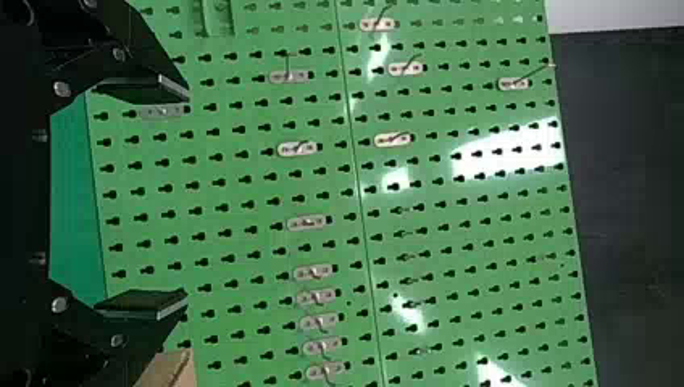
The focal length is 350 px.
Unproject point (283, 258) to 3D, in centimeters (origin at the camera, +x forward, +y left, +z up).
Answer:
(70.0, 11.6, -12.6)

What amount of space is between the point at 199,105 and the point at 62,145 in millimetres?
247

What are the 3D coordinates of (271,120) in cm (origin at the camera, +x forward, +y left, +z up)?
(69.6, 13.8, 15.2)

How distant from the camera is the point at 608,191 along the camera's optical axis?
1.59 metres

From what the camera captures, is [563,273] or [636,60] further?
[636,60]

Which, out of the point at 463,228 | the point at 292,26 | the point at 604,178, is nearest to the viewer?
the point at 292,26

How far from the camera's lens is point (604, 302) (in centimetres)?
155.0

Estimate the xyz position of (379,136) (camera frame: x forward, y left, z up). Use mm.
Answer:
(731, -81, 125)

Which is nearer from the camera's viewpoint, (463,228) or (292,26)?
(292,26)

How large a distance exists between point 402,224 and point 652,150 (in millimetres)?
1625

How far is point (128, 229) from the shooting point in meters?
0.65

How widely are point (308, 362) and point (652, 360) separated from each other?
1.77 m

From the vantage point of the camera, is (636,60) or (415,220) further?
(636,60)

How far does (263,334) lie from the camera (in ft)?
2.30

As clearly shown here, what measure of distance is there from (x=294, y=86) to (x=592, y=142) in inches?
59.98

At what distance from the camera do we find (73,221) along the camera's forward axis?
24.21 inches

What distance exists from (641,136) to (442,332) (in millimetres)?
1574

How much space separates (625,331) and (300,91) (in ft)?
5.95

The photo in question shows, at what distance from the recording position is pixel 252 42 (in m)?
0.69

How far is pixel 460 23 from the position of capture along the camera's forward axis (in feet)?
2.54

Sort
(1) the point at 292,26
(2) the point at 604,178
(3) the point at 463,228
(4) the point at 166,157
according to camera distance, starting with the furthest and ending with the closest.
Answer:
(2) the point at 604,178
(3) the point at 463,228
(1) the point at 292,26
(4) the point at 166,157

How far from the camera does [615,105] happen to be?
160.2 centimetres

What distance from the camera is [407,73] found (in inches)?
29.30
